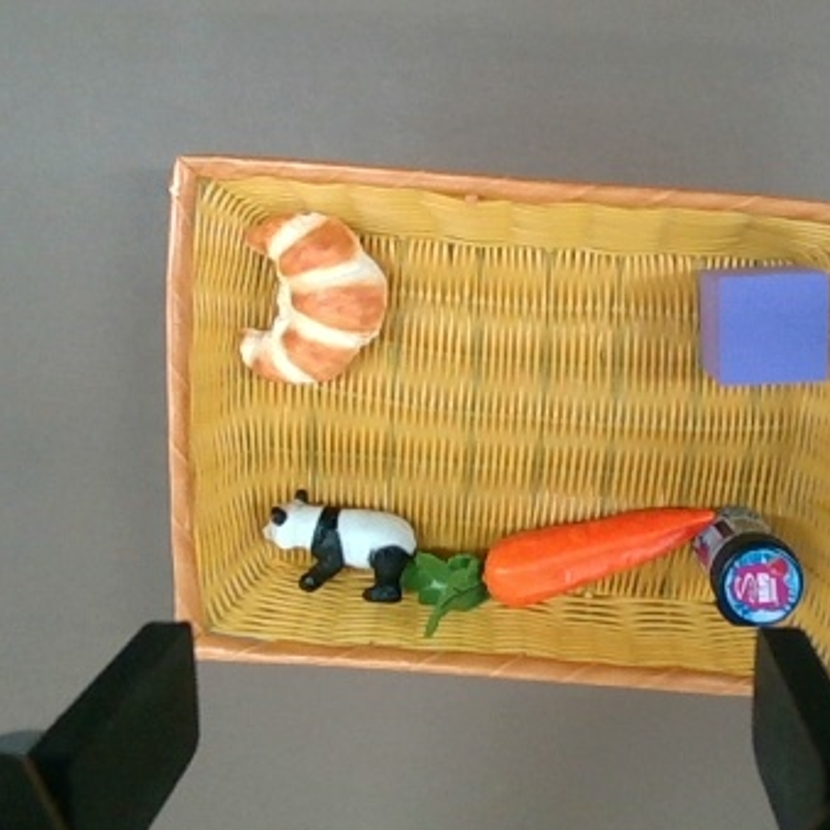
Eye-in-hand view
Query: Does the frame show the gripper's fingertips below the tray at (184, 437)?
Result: Yep.
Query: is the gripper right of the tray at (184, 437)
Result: Yep.
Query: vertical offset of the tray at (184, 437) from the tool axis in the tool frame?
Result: Shift 3.3 cm down.
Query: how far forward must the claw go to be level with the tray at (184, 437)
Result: Close to 36.5 cm.
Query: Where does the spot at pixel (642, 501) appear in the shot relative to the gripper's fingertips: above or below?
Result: The spot at pixel (642, 501) appears above the gripper's fingertips in the shot.
